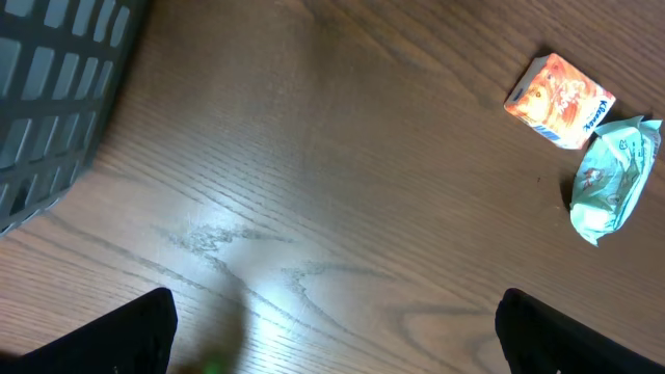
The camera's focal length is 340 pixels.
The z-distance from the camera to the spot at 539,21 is 11.5 in.
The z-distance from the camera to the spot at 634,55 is 12.2 in.
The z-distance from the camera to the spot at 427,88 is 11.6 in.
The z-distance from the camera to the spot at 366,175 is 12.0 in.
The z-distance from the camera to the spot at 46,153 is 7.5 in.
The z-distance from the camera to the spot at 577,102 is 11.0 in.
